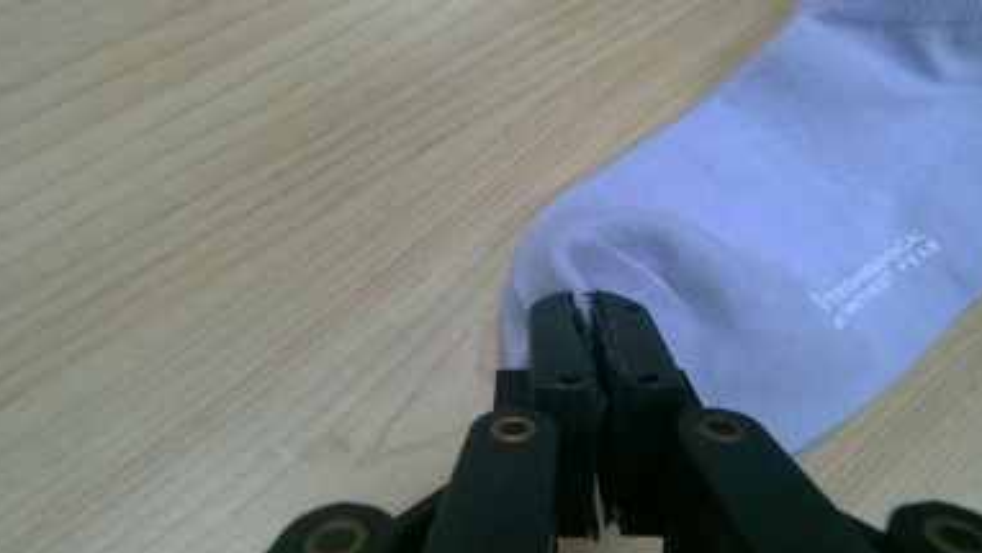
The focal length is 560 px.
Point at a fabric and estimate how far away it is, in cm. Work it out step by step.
Position in the image: (811, 222)
Opposite edges: (710, 97), (916, 357)
Span in the image = sqrt((916 - 710)**2 + (357 - 97)**2) = 332 px
True span ~ 8.5 cm
Distance = focal length * true span / span in the image = 560 * 8.5 / 332 = 14.3 cm
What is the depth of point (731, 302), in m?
0.114
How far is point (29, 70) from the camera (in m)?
0.144
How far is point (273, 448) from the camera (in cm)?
11.9
